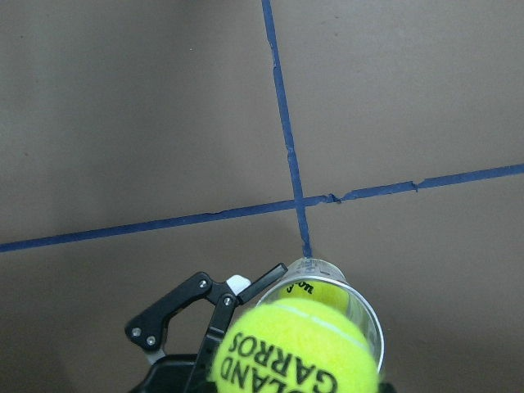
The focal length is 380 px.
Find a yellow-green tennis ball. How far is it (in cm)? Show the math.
Location: (290, 345)
Edges: (219, 345), (367, 345)
Apparent size = 367 - 219 = 148 px
Actual size ≈ 6.1 cm
Depth = focal length · actual size / apparent size = 380 · 6.1 / 148 = 15.7 cm
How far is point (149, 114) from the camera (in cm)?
45.1
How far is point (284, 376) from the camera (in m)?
0.136
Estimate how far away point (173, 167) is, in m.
0.443
